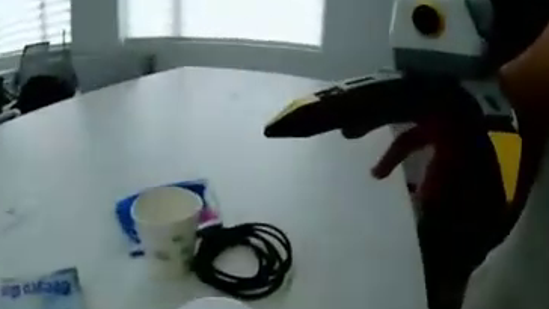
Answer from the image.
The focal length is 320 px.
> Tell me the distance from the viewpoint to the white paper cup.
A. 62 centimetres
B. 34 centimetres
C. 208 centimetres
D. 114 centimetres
B. 34 centimetres
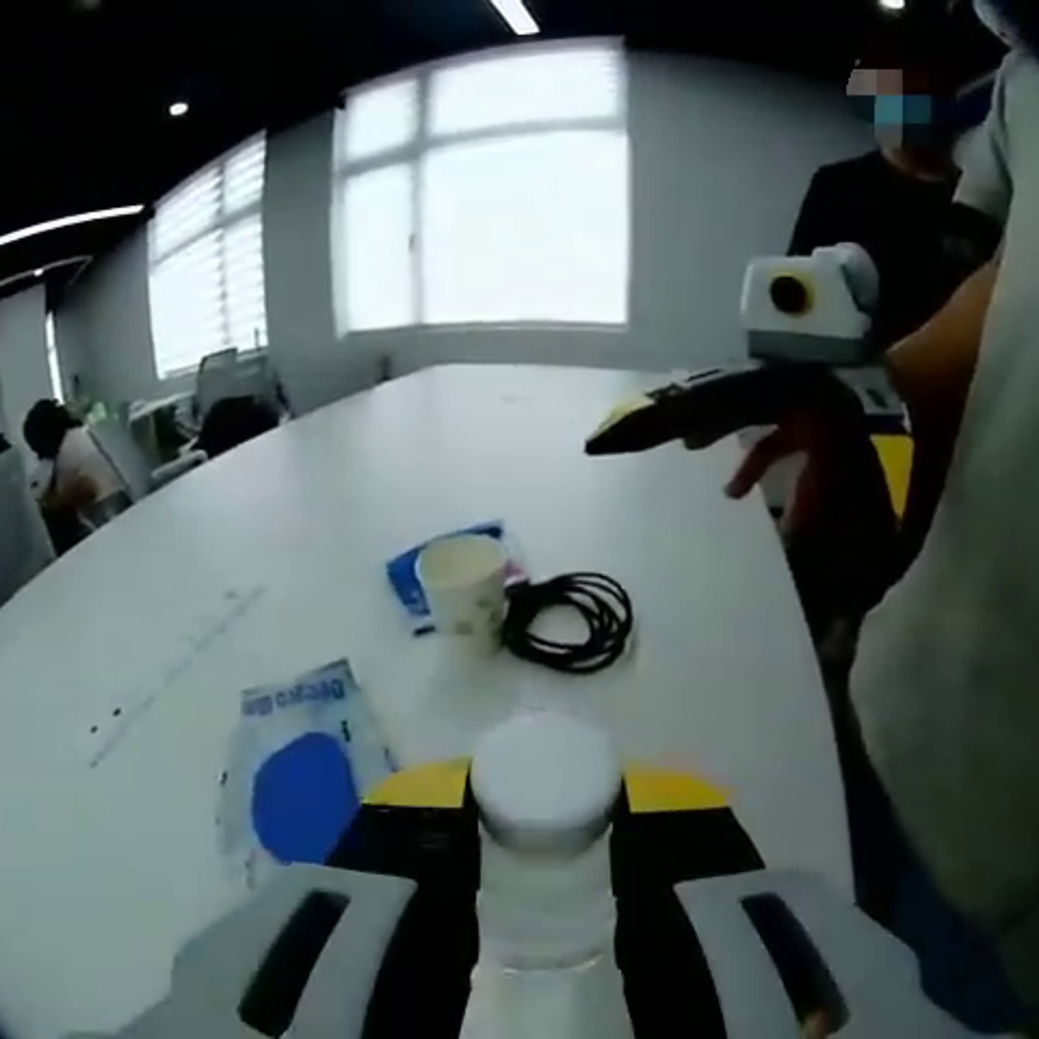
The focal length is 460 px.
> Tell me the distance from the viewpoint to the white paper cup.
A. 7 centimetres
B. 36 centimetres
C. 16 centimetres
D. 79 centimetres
B. 36 centimetres
